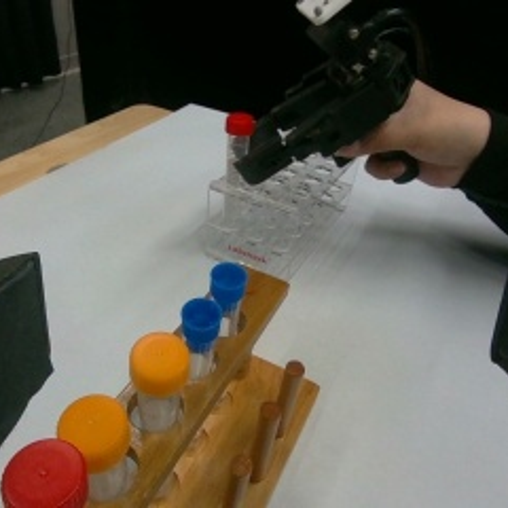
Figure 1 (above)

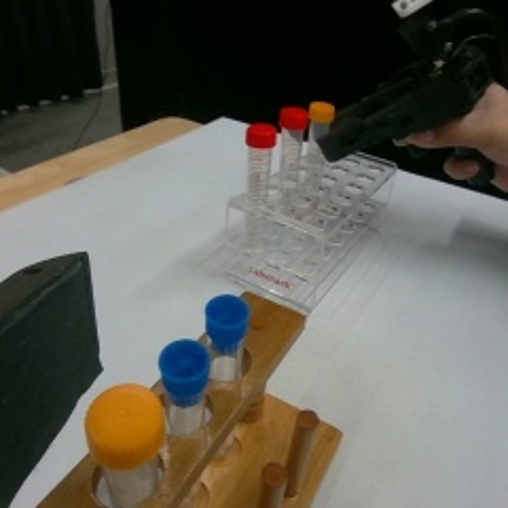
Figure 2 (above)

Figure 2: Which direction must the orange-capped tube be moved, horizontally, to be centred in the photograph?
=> right
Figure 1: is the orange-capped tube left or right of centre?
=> left
